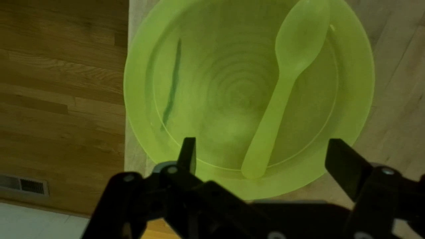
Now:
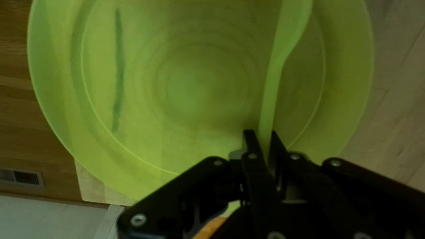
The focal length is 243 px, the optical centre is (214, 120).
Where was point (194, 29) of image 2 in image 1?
[233, 56]
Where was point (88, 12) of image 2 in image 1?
[160, 41]
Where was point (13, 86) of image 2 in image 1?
[31, 97]
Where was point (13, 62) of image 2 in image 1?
[34, 74]
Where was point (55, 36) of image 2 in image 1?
[138, 57]
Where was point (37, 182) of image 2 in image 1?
[42, 192]
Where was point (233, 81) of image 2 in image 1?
[259, 95]
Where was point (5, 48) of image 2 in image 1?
[28, 61]
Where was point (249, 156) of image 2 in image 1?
on the gripper
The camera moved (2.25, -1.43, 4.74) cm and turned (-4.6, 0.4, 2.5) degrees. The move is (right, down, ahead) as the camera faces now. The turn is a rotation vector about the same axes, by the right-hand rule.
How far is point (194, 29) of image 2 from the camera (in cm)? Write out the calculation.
Same point in image 1: (233, 56)
Lens distortion: small
Corrected for the turn = (233, 56) rotated by (4.6, -0.4, -2.5) degrees = (228, 34)
Parallax in x = 228 - 194 = 34 px
Pixels from centre = 228 - 214 = 14 px
Depth = (focal length * move right - pixels from centre * move ahead) / parallax = (243 * 2.25 - 14 * 4.74) / 34 = (546.75 - 66.36) / 34 = 480.39 / 34 = 14.1 cm
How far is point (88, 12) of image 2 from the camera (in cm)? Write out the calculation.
Same point in image 1: (160, 41)
Lens distortion: small
Corrected for the turn = (160, 41) rotated by (4.6, -0.4, -2.5) degrees = (153, 21)
Parallax in x = 153 - 88 = 65 px
Pixels from centre = 153 - 214 = -61 px
Depth = (focal length * move right - pixels from centre * move ahead) / parallax = (243 * 2.25 - (-61) * 4.74) / 65 = (546.75 - (-289.14)) / 65 = 835.89 / 65 = 12.9 cm
